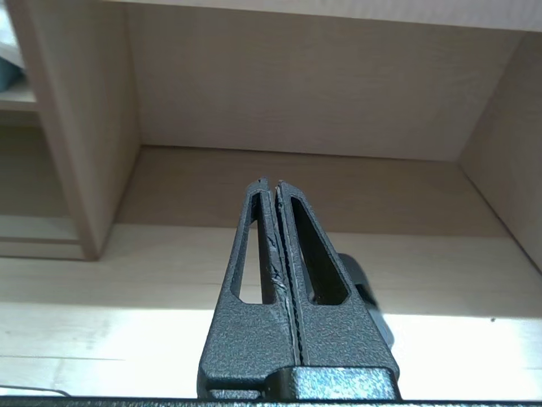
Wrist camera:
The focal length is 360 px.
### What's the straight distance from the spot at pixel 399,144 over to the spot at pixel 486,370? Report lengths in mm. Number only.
775

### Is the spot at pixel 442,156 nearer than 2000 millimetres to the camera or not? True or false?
True

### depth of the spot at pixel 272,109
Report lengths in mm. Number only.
1220

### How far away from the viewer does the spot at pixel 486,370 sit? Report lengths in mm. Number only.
804

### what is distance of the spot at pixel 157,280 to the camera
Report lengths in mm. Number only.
872

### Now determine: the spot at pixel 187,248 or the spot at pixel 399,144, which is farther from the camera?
spot at pixel 399,144

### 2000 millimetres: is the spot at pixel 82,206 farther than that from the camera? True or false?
False

